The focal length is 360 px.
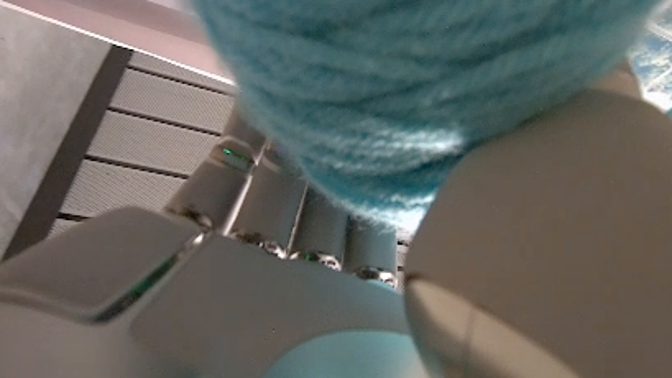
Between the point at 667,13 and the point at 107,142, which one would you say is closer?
the point at 667,13

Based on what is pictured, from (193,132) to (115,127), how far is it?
0.824ft

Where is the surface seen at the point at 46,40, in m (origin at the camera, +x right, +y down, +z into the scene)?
(-0.809, -0.389, 1.073)

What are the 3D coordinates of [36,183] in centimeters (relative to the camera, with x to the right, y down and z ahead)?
(-91.3, -1.9, 119.1)

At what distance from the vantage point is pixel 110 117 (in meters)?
1.372

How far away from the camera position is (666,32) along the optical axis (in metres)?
0.597

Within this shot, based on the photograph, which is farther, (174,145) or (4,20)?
(174,145)

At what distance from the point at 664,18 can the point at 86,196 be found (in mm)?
1534

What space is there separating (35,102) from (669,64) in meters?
1.554

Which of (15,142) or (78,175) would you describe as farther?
(78,175)

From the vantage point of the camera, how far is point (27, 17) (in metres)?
0.972

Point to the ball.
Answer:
(421, 13)

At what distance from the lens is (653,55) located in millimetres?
635

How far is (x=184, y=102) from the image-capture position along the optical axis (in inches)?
59.09

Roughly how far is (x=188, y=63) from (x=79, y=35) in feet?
2.567

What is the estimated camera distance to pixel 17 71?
0.980 metres

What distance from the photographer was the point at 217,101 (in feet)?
5.119

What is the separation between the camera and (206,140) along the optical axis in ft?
4.796
